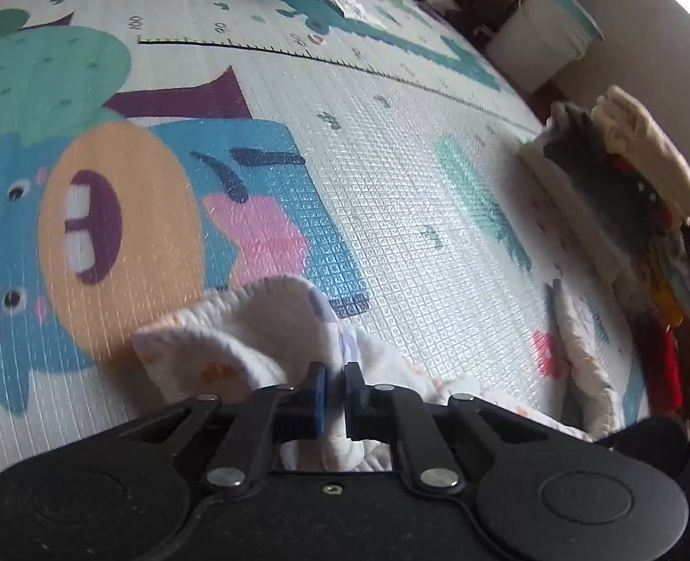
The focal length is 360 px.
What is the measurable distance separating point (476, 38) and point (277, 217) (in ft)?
4.658

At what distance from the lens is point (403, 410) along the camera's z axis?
8.8 cm

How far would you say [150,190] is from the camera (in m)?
0.190

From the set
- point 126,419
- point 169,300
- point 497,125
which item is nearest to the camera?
point 126,419

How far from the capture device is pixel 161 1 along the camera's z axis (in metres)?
0.292

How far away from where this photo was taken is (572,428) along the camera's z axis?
272 mm

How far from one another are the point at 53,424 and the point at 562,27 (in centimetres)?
156.0

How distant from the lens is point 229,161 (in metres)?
0.231

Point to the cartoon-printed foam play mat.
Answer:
(428, 179)

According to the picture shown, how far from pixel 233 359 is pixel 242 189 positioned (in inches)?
4.97

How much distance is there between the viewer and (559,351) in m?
0.345

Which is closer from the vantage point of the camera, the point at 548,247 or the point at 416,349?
the point at 416,349

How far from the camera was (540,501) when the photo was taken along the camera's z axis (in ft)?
0.159

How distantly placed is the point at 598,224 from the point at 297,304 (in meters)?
0.577

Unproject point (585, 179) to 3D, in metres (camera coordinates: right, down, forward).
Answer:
(0.377, -0.159, 0.458)

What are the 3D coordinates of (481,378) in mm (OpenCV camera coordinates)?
(107, 75, 260)

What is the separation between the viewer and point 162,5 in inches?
11.38

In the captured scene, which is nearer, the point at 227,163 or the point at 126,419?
the point at 126,419
